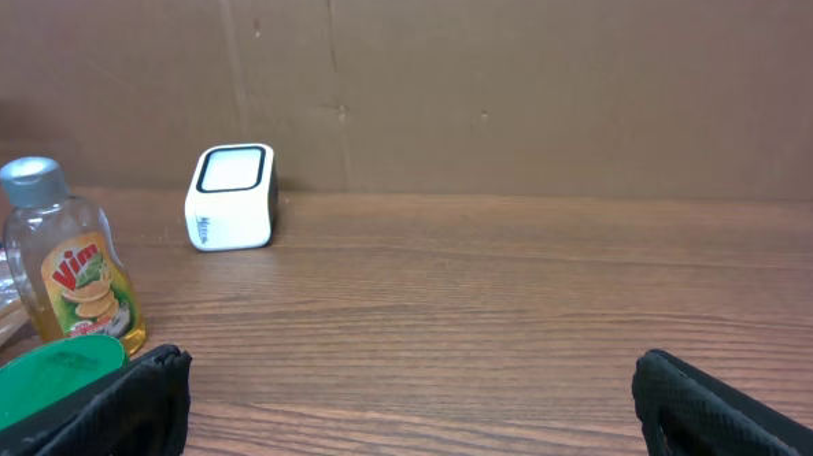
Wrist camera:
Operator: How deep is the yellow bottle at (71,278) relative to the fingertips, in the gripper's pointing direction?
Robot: 18.4 centimeters forward.
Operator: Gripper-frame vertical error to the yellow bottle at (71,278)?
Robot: 10.1 centimeters down.
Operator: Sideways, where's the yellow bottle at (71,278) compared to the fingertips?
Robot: 24.5 centimeters to the left.
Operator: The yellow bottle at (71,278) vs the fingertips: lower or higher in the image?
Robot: Higher.
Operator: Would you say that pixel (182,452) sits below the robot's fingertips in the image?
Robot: Yes.
